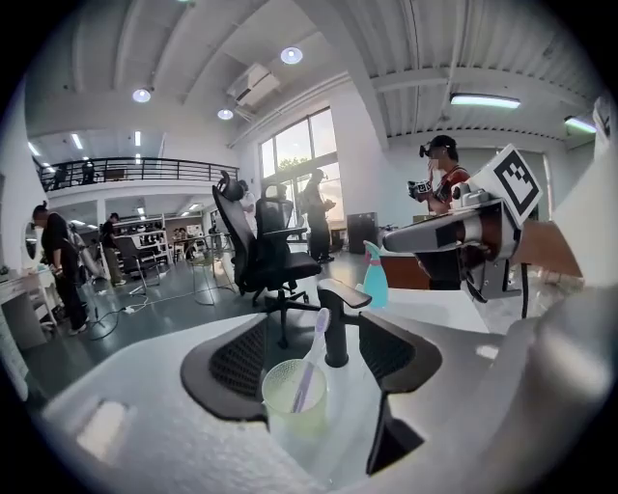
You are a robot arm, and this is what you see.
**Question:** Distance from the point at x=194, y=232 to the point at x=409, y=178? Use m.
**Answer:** ~7.02 m

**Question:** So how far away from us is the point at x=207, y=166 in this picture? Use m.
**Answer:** ~4.34 m

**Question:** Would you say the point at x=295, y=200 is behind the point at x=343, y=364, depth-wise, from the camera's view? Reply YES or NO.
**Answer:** YES

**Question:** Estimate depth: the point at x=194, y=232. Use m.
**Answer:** ~4.72 m

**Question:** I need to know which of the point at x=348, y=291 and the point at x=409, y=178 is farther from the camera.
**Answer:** the point at x=409, y=178

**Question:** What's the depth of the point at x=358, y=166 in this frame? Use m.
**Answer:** ~3.28 m

